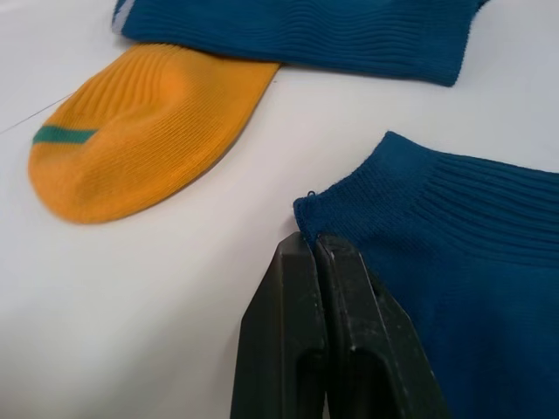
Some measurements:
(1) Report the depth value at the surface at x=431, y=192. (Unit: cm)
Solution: 11
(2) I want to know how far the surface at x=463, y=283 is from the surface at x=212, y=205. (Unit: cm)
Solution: 8
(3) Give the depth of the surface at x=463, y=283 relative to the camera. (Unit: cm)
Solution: 9
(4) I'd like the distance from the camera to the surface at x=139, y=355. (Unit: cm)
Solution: 9
